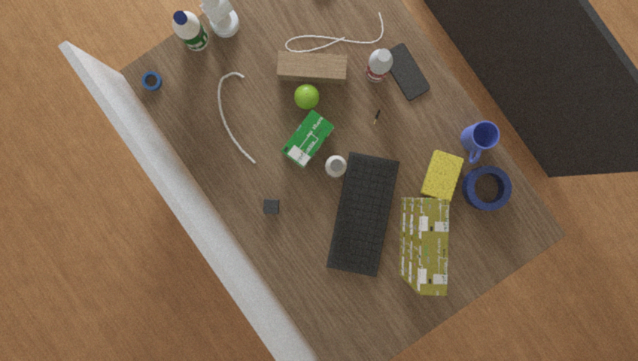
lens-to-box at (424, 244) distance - 1.13 m
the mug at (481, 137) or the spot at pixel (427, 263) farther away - the mug at (481, 137)
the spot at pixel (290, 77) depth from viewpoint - 1.38 m
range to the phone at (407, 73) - 1.42 m
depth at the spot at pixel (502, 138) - 2.15 m
